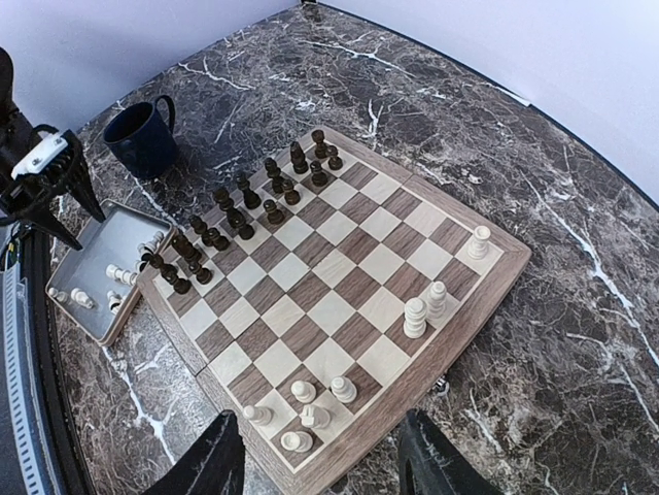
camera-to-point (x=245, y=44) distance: 25.4 in.
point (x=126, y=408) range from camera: 11.9 in.
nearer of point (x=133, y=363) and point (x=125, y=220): Point (x=133, y=363).
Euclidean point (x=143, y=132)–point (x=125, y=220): 4.8 in.
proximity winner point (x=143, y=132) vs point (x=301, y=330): Point (x=301, y=330).
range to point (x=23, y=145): 9.5 in.
